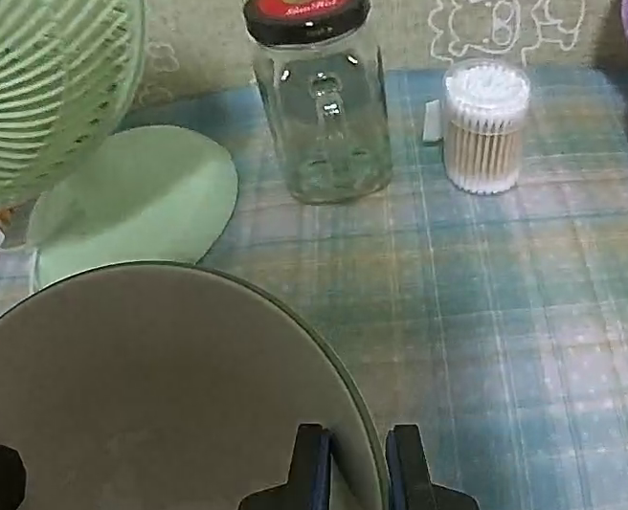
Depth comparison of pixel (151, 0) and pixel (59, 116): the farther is pixel (151, 0).
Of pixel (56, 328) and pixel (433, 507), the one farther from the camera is pixel (56, 328).
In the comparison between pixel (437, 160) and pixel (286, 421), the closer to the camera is pixel (286, 421).
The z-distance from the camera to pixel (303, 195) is 39.8 cm.
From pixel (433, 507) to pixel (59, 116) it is 22.7 cm.
